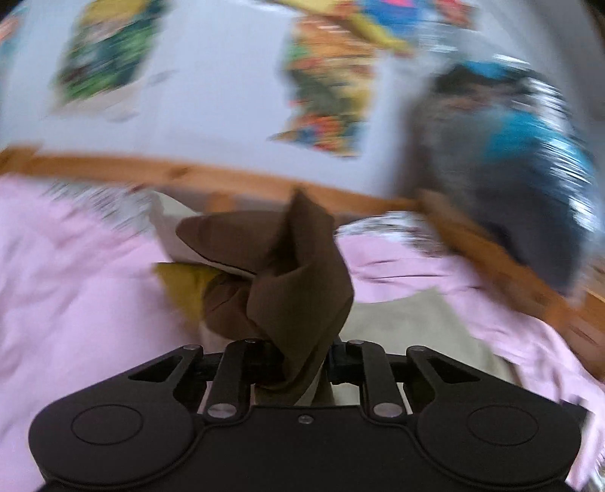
1. Figure out the depth difference between pixel (350, 122) and the closer pixel (221, 109)
Roughly is fine.
Relative to pixel (221, 109), pixel (350, 122) is further back by 0.12 m.
2. Figure out the depth difference between pixel (418, 236) and the closer pixel (151, 391)
Roughly is fine.
Relative to pixel (151, 391), pixel (418, 236) is further back by 0.54 m.
3. Figure out the depth difference between pixel (459, 240) and the closer pixel (358, 463)
Roughly is fine.
Relative to pixel (358, 463), pixel (459, 240) is further back by 0.59 m.
4. How much distance separates the camera from pixel (422, 33)? Roughly is fine.
The depth of pixel (422, 33) is 0.56 m.
5. Could you work out the distance between pixel (151, 391) and pixel (459, 240)? Roughly is fine.
The direct distance between pixel (151, 391) and pixel (459, 240) works out to 0.72 m.
6. For the log: distance between pixel (422, 33) and pixel (221, 109)? Roughly is fine.
The distance from pixel (422, 33) to pixel (221, 109) is 0.60 m.
